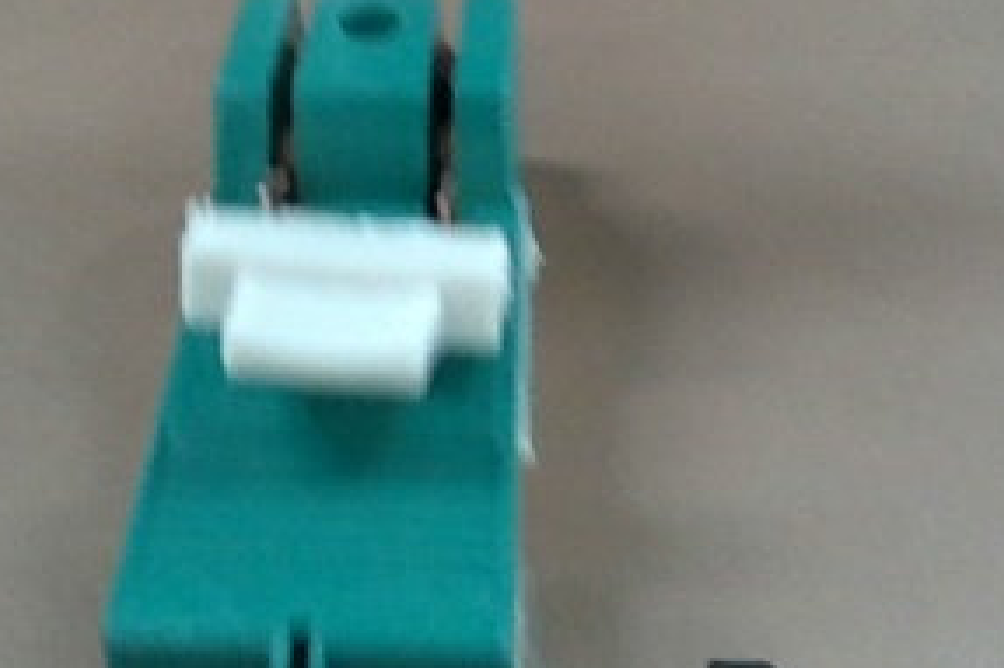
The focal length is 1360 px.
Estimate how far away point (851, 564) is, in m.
0.17
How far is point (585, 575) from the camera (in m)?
0.17
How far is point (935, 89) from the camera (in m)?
0.26
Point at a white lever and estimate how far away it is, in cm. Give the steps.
Pixel: (341, 299)
Opposite edges: (185, 288), (505, 318)
Size in the image = √((505 − 185)² + (318 − 288)²) = 321 px
Actual size ≈ 3.9 cm
Distance = focal length × actual size / size in the image = 1360 × 3.9 / 321 = 16.5 cm
